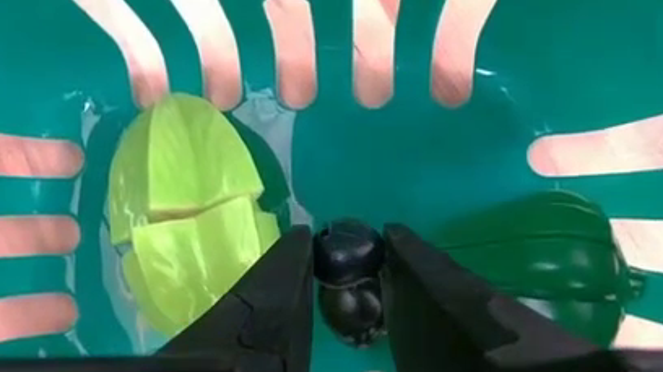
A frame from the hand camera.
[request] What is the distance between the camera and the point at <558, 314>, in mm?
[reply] Approx. 134 mm
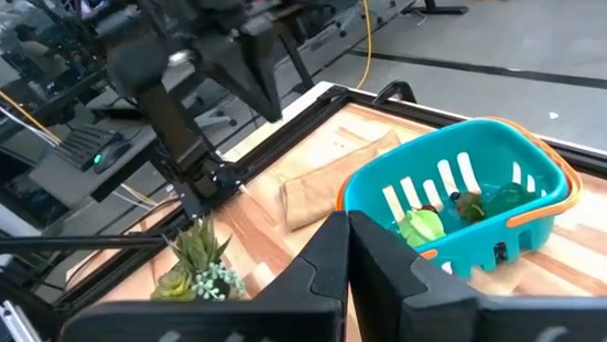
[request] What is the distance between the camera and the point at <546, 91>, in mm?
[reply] Approx. 1873 mm
